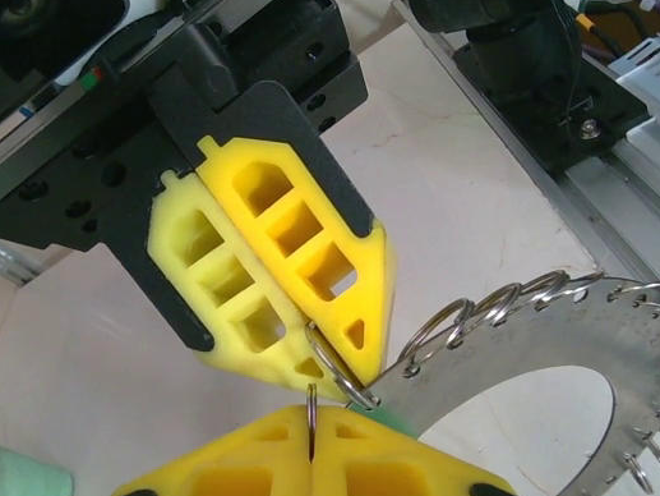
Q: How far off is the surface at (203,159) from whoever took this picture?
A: about 0.104 meters
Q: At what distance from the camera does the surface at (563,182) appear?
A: about 0.337 meters
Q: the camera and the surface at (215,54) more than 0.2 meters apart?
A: no
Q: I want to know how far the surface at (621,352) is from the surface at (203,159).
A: about 0.113 meters
